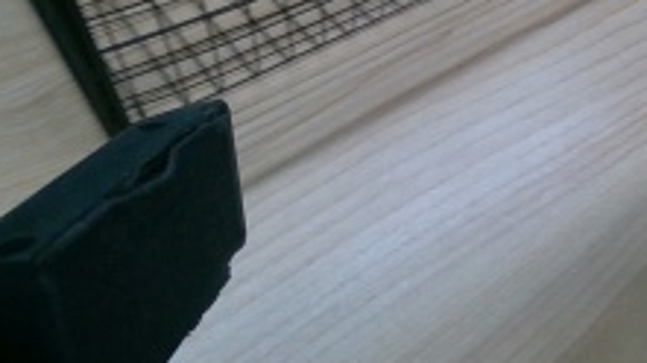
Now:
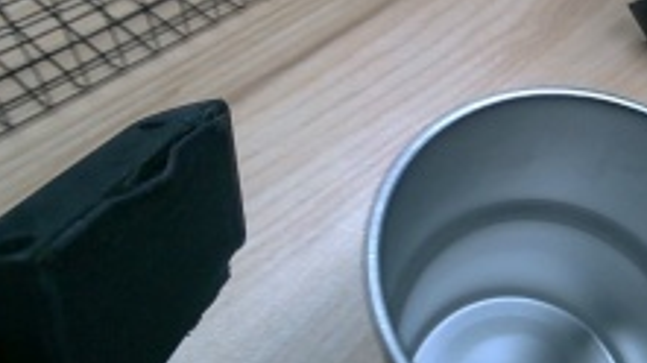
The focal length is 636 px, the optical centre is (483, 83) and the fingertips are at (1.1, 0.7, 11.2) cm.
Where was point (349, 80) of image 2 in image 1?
[601, 44]
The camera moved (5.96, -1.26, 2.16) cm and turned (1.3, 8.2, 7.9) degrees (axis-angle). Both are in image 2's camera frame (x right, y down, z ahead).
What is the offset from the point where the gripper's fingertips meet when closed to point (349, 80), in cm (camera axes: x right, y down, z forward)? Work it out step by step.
Same point in image 1: (601, 44)
Lens distortion: small
Without the rotation = (601, 44) rotated by (-1.3, -8.2, -7.9) degrees = (503, 50)
Disparity in x = 503 - 349 = 154 px
Pixels from centre = 503 - 483 = 20 px
Depth = (focal length * move right - pixels from centre * move ahead) / disparity = (636 * 5.96 - 20 * 2.16) / 154 = (3790.56 - 43.2) / 154 = 3747.36 / 154 = 24.3 cm
Right of the camera = (x - centre x) * depth / focal length = (349 - 483) * 24.3 / 636 = -5.1 cm
Down from the camera = (y - centre y) * depth / focal length = (80 - 83) * 24.3 / 636 = -0.1 cm
From the fingertips = (right, down, depth) - fingertips = (-5.1, -0.1, 24.3) - (1.1, 0.7, 11.2) = (-6.2, -0.8, 13.1) cm
Would the fingertips close on that exact spot? no
